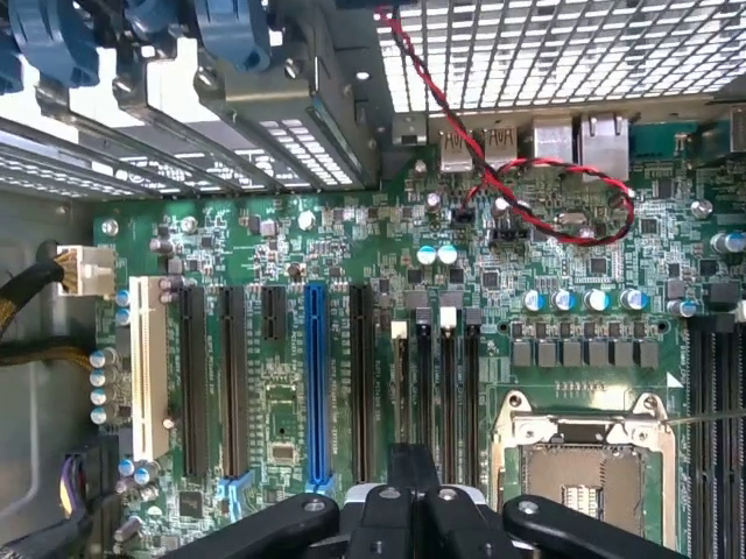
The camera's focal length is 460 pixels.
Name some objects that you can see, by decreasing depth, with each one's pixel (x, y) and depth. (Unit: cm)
- black RAM slot: [192, 366], 21.8 cm
- black expansion slot: [232, 312], 21.2 cm
- white power connector: [94, 266], 21.1 cm
- white PCI slot: [148, 316], 21.0 cm
- black expansion slot: [273, 298], 20.8 cm
- blue expansion slot: [316, 311], 20.8 cm
- black RAM slot: [403, 426], 20.8 cm
- green computer motherboard: [309, 335], 20.7 cm
- blue plastic latch: [236, 488], 20.7 cm
- black RAM slot: [449, 380], 20.4 cm
- black RAM slot: [363, 332], 20.3 cm
- black RAM slot: [423, 332], 19.4 cm
- black RAM slot: [472, 334], 19.4 cm
- black expansion slot: [703, 531], 19.3 cm
- black expansion slot: [727, 345], 18.7 cm
- blue plastic latch: [51, 35], 9.5 cm
- blue plastic latch: [236, 32], 9.1 cm

